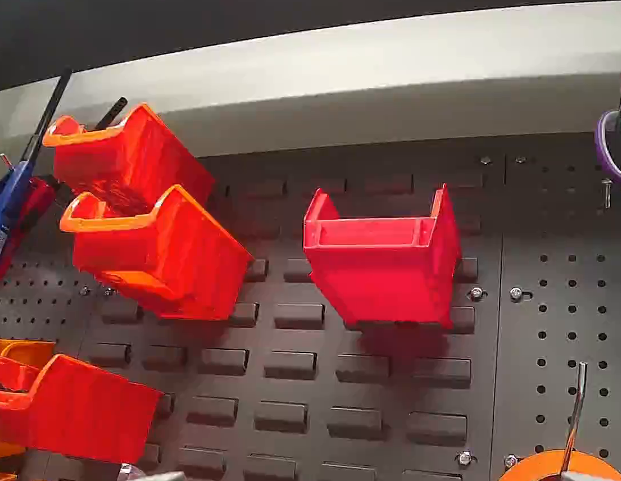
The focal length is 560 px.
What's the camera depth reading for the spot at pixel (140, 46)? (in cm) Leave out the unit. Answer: 80
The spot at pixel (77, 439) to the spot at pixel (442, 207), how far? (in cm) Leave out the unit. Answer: 35
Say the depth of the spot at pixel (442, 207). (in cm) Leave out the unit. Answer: 41
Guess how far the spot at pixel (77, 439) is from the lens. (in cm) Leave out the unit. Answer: 45
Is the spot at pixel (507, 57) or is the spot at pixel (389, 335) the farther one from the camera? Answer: spot at pixel (507, 57)
